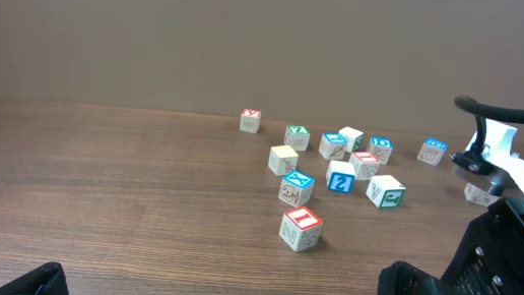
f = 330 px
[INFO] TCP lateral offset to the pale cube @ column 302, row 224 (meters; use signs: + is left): -0.074
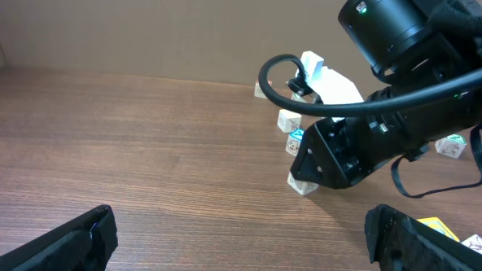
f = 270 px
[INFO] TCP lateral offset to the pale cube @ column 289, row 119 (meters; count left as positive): -0.074
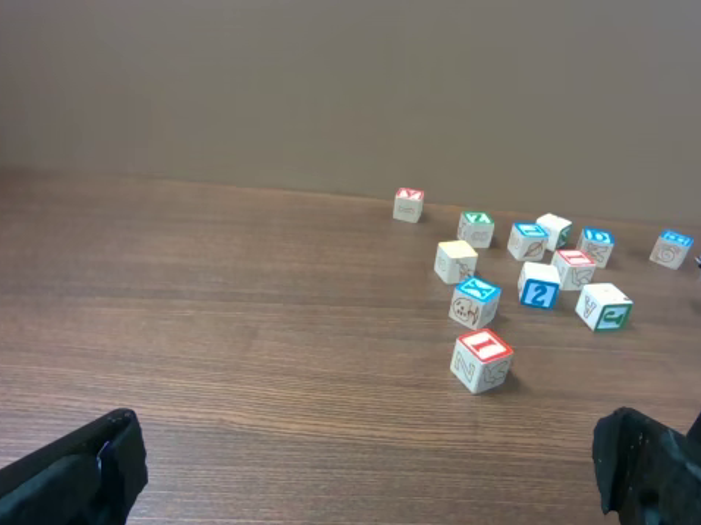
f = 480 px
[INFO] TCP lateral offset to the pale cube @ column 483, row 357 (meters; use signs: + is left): -0.073
